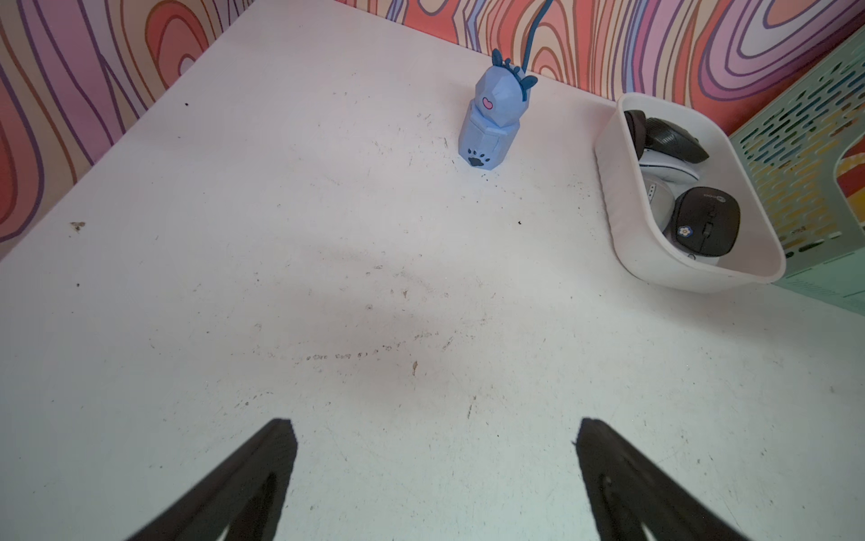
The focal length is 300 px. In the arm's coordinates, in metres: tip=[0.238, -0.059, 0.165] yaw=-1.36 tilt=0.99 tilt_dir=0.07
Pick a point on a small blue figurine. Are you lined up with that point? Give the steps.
Small blue figurine: at (491, 126)
Going straight down, the gripper lands at: (389, 443)
Gap right in the picture ≈ 0.084 m
Gap up in the picture ≈ 0.281 m
Picture right, in the arm's axes = (cos(yaw), sin(yaw)) = (cos(-1.36), sin(-1.36)) = (0.209, -0.978)
Picture up, in the arm's axes = (-sin(yaw), cos(yaw)) = (0.978, 0.209)
Move = gap right × picture right + gap up × picture up = 0.084 × (0.209, -0.978) + 0.281 × (0.978, 0.209) = (0.292, -0.023) m
Goal = tip + move = (0.238, -0.059) + (0.292, -0.023) = (0.530, -0.082) m
Length of the move = √(0.292² + (-0.023)²) = 0.293 m
Lined up (within 0.02 m)? 0.293 ≥ 0.02, so no
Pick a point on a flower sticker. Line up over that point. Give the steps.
Flower sticker: at (685, 232)
Going straight down, the gripper lands at: (389, 443)
Gap right in the picture ≈ 0.312 m
Gap up in the picture ≈ 0.194 m
Picture right, in the arm's axes = (cos(yaw), sin(yaw)) = (cos(-1.36), sin(-1.36)) = (0.209, -0.978)
Picture up, in the arm's axes = (-sin(yaw), cos(yaw)) = (0.978, 0.209)
Move = gap right × picture right + gap up × picture up = 0.312 × (0.209, -0.978) + 0.194 × (0.978, 0.209) = (0.255, -0.265) m
Goal = tip + move = (0.238, -0.059) + (0.255, -0.265) = (0.493, -0.324) m
Length of the move = √(0.255² + (-0.265)²) = 0.368 m
Lined up before the move (within 0.02 m)? 0.368 ≥ 0.02, so no
